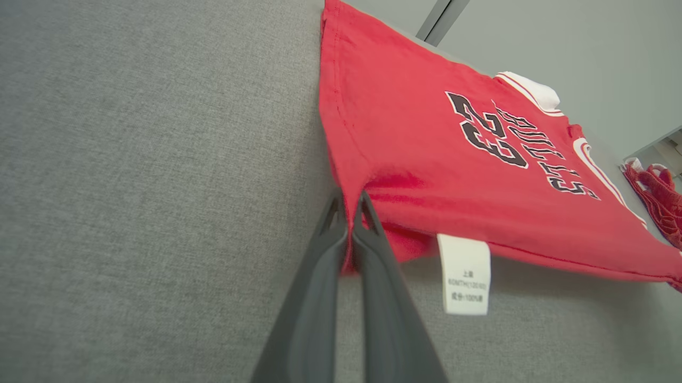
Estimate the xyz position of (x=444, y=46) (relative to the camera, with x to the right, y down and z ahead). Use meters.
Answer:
(0.302, -0.401, 0.746)

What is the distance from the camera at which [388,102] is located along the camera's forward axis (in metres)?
0.225

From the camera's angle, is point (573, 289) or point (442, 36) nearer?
point (573, 289)

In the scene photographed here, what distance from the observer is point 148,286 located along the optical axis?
112 millimetres

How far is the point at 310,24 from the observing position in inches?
10.52

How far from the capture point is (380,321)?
6.0cm

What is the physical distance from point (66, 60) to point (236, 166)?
121 millimetres

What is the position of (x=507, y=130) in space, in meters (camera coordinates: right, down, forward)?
(0.195, -0.062, 0.300)

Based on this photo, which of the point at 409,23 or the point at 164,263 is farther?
the point at 409,23

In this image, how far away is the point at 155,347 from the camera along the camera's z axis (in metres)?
0.106

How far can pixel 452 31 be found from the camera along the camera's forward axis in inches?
28.29

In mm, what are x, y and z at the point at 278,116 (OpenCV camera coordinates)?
(-43, -47, 179)

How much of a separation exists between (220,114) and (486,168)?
20.8 cm

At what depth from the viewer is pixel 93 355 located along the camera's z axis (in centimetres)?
9.7

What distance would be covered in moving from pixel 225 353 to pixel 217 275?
3.5 cm

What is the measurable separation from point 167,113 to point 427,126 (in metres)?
0.192

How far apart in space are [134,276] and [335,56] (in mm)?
219

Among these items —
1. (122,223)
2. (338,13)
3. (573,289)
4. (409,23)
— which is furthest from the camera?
(409,23)

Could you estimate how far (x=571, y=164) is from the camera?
307 mm

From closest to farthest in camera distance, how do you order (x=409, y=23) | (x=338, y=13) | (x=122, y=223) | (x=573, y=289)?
(x=122, y=223), (x=573, y=289), (x=338, y=13), (x=409, y=23)

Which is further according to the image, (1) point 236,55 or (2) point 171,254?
(1) point 236,55

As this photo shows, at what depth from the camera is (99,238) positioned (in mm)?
112

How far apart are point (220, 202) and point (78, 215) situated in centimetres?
6.1
